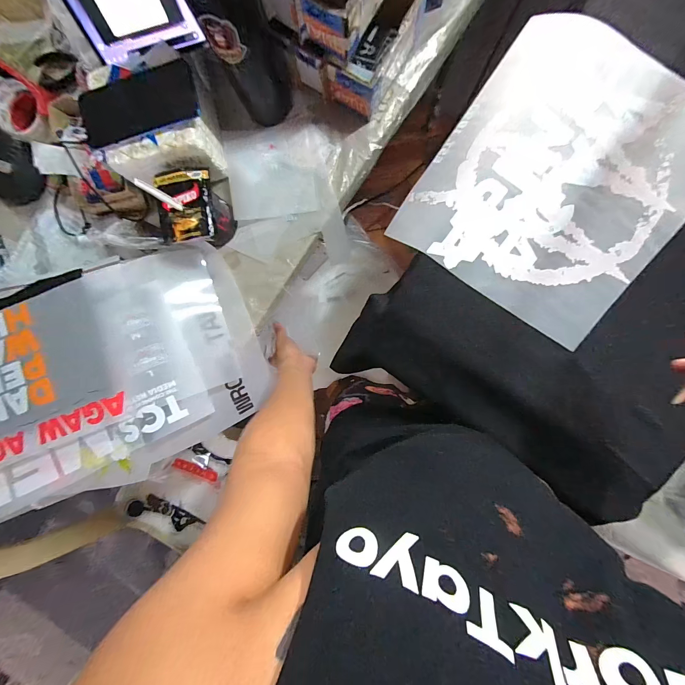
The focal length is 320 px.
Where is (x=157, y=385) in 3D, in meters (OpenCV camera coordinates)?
(-0.289, 0.067, 0.499)

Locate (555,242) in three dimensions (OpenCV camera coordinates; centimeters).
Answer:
(26.6, -12.5, 39.9)

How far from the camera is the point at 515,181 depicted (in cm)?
39.8

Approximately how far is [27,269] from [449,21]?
88.1 cm

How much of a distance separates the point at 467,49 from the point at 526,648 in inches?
53.58

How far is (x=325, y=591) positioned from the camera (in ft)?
0.54

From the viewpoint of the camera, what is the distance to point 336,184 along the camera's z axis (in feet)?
1.81

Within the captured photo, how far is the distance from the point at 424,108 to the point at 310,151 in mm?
803

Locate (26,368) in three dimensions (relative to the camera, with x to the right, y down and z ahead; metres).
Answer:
(-0.491, 0.041, 0.495)

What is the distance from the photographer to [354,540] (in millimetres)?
194

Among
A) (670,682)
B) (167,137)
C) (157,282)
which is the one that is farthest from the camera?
(157,282)

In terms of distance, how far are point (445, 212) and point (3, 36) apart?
0.94 metres

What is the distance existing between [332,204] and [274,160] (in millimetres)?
129

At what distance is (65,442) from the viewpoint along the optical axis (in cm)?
49.8

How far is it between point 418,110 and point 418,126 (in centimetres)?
4.7

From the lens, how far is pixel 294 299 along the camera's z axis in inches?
31.91

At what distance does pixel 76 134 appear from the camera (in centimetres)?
56.5

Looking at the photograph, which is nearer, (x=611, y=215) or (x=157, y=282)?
(x=611, y=215)

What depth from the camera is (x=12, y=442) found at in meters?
0.49

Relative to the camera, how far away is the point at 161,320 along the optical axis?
1.695ft

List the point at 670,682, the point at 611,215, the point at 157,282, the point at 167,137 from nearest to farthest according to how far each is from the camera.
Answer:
the point at 670,682 < the point at 611,215 < the point at 167,137 < the point at 157,282

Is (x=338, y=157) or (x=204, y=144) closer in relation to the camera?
(x=204, y=144)

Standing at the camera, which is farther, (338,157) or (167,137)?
(338,157)
